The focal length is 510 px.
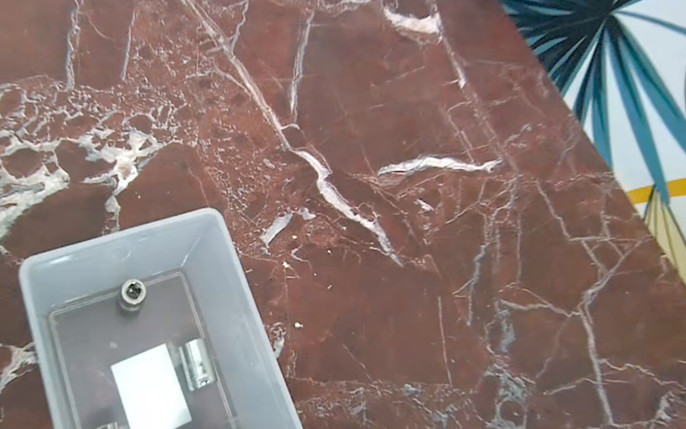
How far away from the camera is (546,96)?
0.581 metres

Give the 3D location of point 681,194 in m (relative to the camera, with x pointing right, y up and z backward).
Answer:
(0.316, 0.020, -0.604)

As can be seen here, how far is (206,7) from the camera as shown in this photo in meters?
0.423

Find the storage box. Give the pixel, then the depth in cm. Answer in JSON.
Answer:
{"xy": [251, 354], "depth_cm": 27.6}

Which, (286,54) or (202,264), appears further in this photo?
(286,54)

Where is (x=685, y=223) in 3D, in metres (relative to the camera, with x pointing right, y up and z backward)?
(0.321, -0.007, -0.609)

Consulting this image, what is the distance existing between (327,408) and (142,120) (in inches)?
8.94

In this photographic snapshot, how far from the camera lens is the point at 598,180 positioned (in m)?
0.561

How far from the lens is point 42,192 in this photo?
297 millimetres

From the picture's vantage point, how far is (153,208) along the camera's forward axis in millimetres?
331

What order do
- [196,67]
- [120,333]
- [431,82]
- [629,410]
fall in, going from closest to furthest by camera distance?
[120,333]
[196,67]
[629,410]
[431,82]

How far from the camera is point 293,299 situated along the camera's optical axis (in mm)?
358

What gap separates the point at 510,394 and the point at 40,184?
360mm

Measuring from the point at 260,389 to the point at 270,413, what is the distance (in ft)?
0.041

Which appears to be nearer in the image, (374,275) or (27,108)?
(27,108)

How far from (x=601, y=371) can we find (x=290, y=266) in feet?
0.861

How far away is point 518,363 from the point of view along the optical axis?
430 millimetres

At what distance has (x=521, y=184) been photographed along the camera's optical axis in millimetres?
512
